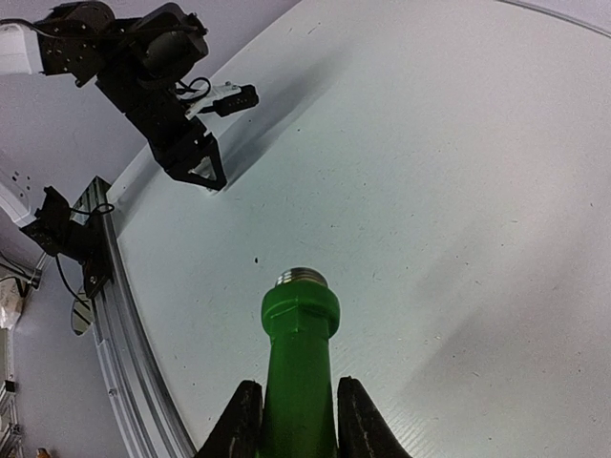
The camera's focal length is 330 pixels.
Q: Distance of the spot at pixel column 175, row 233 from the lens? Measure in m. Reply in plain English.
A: It's about 0.44 meters away.
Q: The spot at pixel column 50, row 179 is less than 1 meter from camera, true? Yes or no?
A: Yes
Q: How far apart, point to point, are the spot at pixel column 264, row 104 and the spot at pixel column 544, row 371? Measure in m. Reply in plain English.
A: Roughly 0.48 meters in a straight line.
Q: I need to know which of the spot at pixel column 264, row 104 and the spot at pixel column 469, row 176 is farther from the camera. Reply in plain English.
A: The spot at pixel column 264, row 104 sits farther back.
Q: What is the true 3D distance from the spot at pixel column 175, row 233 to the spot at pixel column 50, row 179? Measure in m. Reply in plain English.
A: roughly 0.39 meters
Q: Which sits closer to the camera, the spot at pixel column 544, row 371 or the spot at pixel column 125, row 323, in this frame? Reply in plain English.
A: It's the spot at pixel column 544, row 371.
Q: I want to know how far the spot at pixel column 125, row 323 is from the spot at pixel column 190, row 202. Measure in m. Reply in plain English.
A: That's roughly 0.20 meters.
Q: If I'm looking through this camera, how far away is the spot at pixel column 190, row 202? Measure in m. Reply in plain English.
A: 0.45 meters from the camera.
